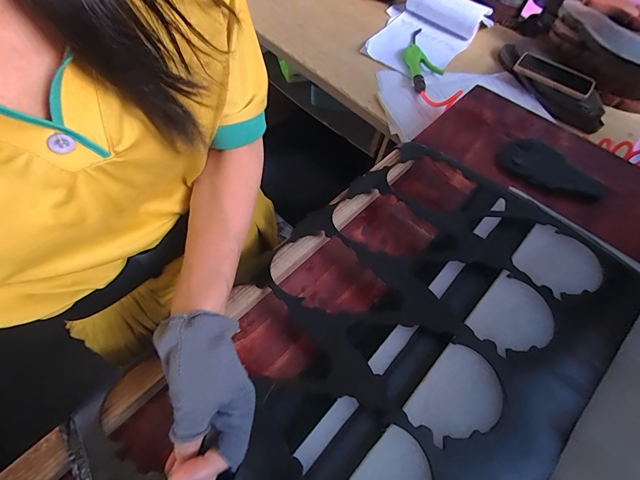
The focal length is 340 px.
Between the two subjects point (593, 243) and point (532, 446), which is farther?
point (593, 243)

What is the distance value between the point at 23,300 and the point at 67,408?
116.9 cm

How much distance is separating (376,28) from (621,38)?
53.8cm

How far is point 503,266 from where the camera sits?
0.379 meters

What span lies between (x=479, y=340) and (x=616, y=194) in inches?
15.48

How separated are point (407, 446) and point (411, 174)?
1.249 ft

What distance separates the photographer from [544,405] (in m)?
0.305

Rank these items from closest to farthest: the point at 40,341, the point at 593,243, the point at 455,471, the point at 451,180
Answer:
the point at 455,471
the point at 593,243
the point at 451,180
the point at 40,341

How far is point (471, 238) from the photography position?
0.409m

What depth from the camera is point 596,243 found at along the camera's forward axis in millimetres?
399

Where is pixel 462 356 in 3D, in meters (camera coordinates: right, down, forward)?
(0.134, 0.109, 0.320)

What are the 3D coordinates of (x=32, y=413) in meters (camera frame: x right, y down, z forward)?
(-0.901, 0.543, 1.069)

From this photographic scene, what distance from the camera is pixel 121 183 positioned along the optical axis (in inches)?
9.37

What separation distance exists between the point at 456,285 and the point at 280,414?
223mm

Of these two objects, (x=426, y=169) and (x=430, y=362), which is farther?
(x=426, y=169)

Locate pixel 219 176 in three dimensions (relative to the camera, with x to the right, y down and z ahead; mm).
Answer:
(-94, -60, 320)

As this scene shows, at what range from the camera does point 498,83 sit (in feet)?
2.711

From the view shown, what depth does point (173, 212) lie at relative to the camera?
336mm

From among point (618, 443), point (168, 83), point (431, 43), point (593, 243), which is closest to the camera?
point (168, 83)

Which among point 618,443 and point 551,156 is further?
point 551,156

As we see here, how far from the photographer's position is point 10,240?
200mm

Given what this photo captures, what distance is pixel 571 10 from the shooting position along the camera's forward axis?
779mm

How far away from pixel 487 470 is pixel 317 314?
7.58 inches
